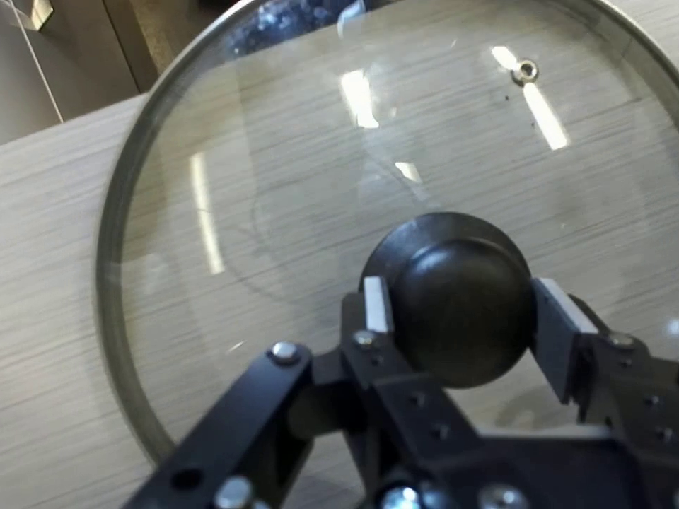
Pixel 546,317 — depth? It's roughly 0.151 m from the lens.
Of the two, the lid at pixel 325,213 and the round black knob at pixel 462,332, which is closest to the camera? That would be the round black knob.
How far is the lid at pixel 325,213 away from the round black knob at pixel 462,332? They're about 0.083 m apart.
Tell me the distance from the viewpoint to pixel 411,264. I'd say 0.154 m.
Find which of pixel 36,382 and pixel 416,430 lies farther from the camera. The farther one is pixel 36,382.
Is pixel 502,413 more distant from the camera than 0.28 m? nope
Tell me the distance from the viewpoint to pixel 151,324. Roughly 0.212 m.
